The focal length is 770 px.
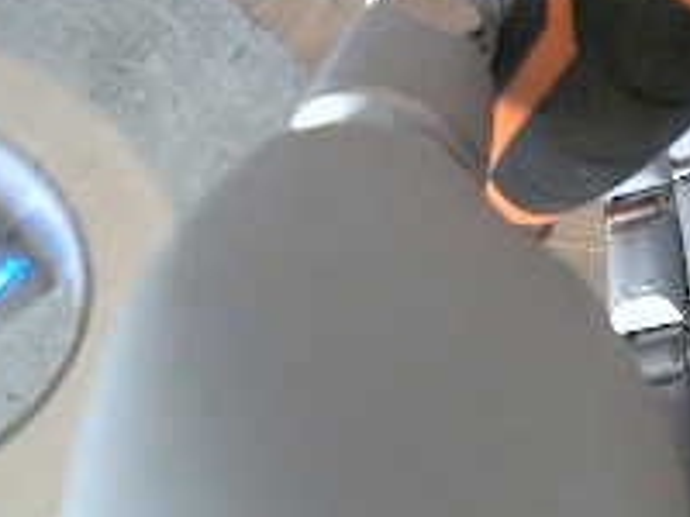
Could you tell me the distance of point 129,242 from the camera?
18.9cm

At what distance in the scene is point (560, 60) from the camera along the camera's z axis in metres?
0.10

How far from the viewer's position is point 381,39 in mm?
92

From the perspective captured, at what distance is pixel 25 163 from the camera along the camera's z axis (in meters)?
0.19

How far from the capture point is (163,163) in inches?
32.98

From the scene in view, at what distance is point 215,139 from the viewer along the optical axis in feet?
2.78

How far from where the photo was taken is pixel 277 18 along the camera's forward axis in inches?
30.42

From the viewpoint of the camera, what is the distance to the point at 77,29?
820mm

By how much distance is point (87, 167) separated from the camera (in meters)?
0.20
